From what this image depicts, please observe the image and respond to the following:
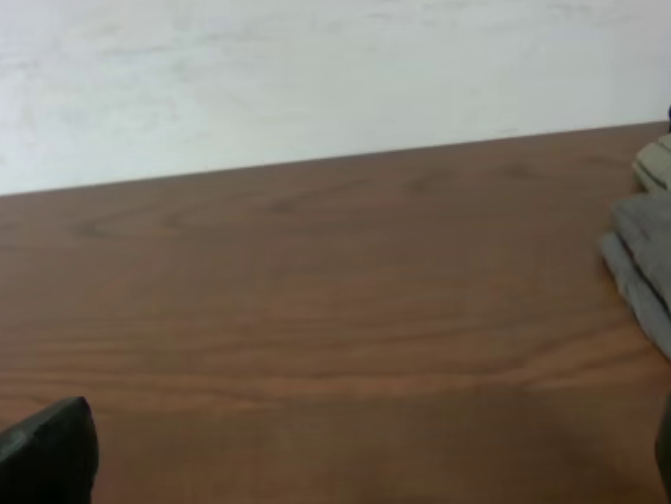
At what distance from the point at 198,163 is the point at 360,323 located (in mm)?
325

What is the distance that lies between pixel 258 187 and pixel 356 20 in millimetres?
187

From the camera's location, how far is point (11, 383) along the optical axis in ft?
1.284

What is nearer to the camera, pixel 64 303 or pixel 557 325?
pixel 557 325

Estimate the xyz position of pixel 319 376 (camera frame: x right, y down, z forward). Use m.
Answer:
(-0.009, 0.074, 0.344)

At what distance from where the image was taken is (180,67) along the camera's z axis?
565 mm

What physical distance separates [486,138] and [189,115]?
1.003 ft

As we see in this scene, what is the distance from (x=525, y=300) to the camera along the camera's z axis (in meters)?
0.366

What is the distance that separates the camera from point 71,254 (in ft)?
1.727

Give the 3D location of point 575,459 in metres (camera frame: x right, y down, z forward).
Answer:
(0.114, 0.098, 0.266)

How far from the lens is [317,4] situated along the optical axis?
1.700 ft

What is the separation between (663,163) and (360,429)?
12.48 inches

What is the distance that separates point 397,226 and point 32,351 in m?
0.284

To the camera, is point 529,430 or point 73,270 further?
point 73,270

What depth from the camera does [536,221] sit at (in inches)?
17.33

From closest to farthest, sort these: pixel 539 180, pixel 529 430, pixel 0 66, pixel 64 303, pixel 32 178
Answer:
pixel 529 430, pixel 64 303, pixel 539 180, pixel 0 66, pixel 32 178

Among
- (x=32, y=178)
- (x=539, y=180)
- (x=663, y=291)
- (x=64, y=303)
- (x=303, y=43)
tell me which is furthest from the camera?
(x=32, y=178)

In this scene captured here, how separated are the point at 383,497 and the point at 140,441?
5.66 inches

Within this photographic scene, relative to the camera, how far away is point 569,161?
1.676ft

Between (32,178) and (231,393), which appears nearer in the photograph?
(231,393)

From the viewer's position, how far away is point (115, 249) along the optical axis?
521 millimetres

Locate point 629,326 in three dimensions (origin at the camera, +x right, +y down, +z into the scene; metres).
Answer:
(0.175, 0.044, 0.329)

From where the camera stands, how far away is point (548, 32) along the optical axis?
1.676 feet
